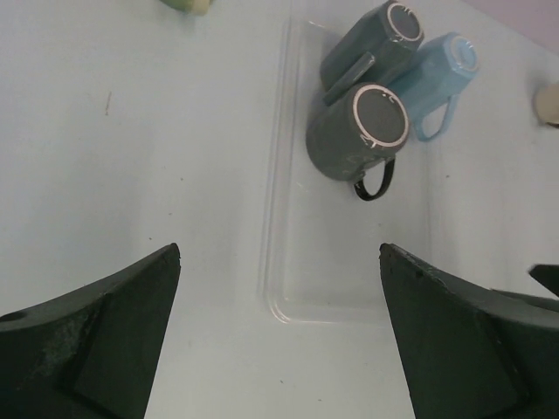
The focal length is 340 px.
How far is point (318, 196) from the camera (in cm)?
40.8
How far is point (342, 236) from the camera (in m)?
0.410
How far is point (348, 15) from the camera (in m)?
0.492
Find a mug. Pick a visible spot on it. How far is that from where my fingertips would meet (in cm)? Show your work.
Where the fingertips would meet: at (278, 252), depth ≈ 14.9 cm
Mug: at (360, 133), depth ≈ 34.2 cm
Ahead = object depth - fingertip depth = 34.2 - 14.9 = 19.3 cm
Right of the fingertips ≈ 8.0 cm
Down from the fingertips ≈ -9.7 cm
Distance = sqrt(ahead^2 + right^2 + down^2) = sqrt(19.3^2 + 8.0^2 + (-9.7)^2) = 23.0 cm
